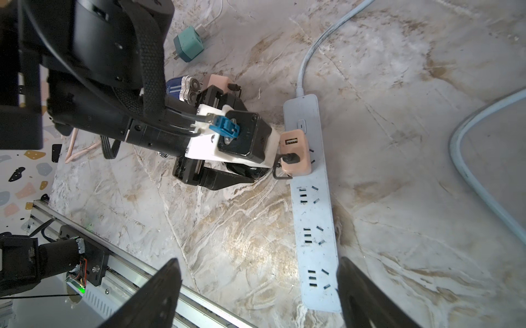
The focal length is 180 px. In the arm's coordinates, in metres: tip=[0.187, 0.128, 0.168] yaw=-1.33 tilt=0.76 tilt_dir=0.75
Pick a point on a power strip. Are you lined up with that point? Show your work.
Power strip: pixel (313, 227)
Where the gripper would land, going straight down: (307, 230)
Offset right in the image ≈ 0.007 m
Offset up in the image ≈ 0.003 m
Image right, in the arm's axes = (cos(yaw), sin(yaw)) = (cos(-1.33), sin(-1.33)) = (0.238, -0.971)
Image up, in the arm's axes = (-sin(yaw), cos(yaw)) = (0.971, 0.238)
Move = offset right * image right + offset up * image up = 0.007 * (0.238, -0.971) + 0.003 * (0.971, 0.238) = (0.005, -0.006) m
Target = tip + move = (0.187, 0.128) + (0.005, -0.006) = (0.192, 0.122) m
Distance to move = sqrt(0.005^2 + (-0.006)^2) = 0.008 m
Lined up (within 0.02 m)? 0.008 < 0.02, so yes
